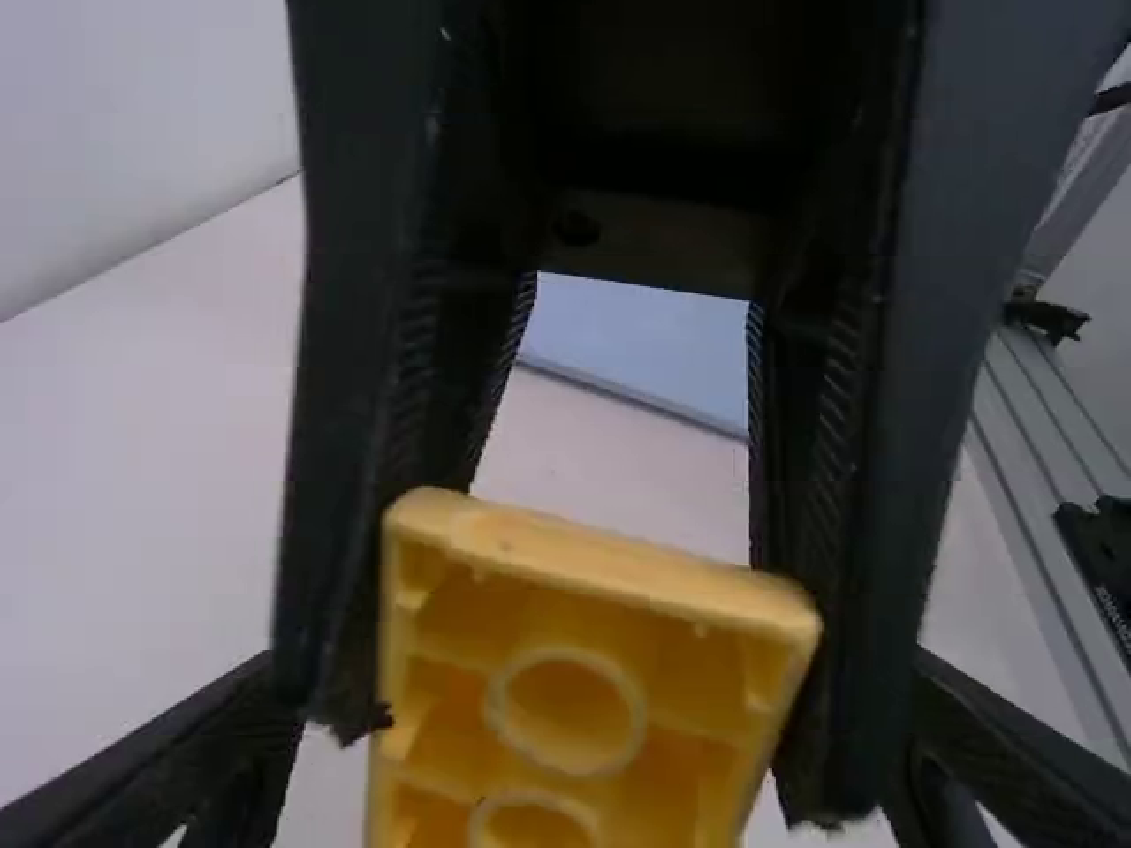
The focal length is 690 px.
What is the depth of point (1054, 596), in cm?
45.2
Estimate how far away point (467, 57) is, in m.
0.061
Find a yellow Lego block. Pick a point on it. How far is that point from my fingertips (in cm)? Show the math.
Where the fingertips would meet: pixel (584, 681), depth ≈ 9.5 cm
Yellow Lego block: pixel (587, 684), depth ≈ 5.4 cm
Forward = object depth - fingertip depth = 5.4 - 9.5 = -4.1 cm
Right of the fingertips ≈ 0.0 cm
Down from the fingertips ≈ -1.5 cm
Total distance = √(forward² + right² + down²) = √((-4.1)² + 0.0² + (-1.5)²) = 4.4 cm
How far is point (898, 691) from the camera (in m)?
0.048
